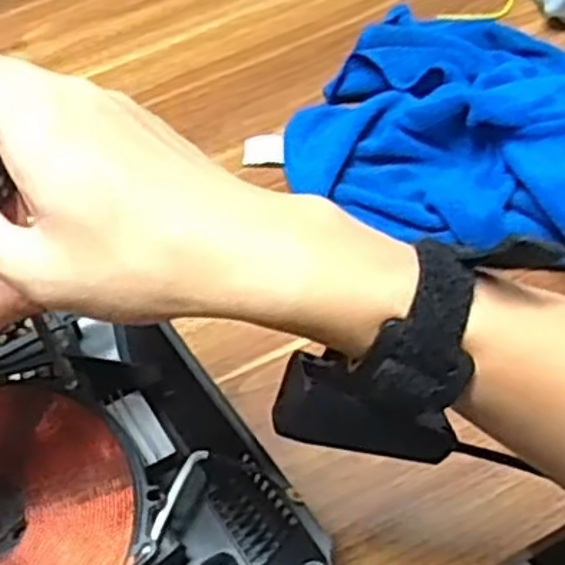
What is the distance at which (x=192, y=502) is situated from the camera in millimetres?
468

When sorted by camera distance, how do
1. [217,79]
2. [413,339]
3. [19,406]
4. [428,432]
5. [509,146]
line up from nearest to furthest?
[413,339], [428,432], [19,406], [509,146], [217,79]

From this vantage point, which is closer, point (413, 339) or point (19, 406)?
point (413, 339)

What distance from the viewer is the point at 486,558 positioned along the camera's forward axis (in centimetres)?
46.7

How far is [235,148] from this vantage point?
667mm

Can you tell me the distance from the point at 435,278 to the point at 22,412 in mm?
252

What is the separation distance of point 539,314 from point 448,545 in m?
0.200

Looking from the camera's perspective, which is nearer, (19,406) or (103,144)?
(103,144)

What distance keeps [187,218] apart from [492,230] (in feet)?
1.050

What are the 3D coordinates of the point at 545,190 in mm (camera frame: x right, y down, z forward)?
(165, -57, 580)

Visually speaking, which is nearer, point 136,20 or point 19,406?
point 19,406

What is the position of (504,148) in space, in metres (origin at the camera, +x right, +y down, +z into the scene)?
(0.145, -0.087, 0.608)

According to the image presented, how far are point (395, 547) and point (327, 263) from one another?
0.735 feet

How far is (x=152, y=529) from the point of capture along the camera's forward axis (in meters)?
0.426

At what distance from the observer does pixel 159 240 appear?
0.987ft

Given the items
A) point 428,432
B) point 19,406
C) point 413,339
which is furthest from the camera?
point 19,406

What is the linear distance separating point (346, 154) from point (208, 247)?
343 mm

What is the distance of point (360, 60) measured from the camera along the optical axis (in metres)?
0.667

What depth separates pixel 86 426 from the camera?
45.1 centimetres

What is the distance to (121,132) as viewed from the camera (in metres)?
0.314

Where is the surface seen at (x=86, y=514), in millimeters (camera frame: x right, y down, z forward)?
(-96, 113, 425)

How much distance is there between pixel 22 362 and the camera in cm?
49.3

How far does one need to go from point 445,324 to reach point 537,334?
3.6cm
